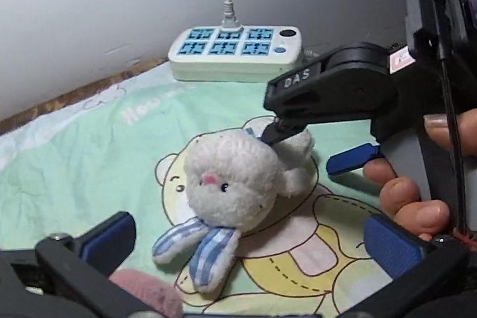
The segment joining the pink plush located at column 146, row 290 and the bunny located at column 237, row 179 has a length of 9.9 cm.
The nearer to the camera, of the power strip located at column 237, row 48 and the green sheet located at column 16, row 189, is the green sheet.
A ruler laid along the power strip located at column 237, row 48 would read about 17.3 cm.
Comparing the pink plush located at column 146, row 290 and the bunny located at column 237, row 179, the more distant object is the bunny.
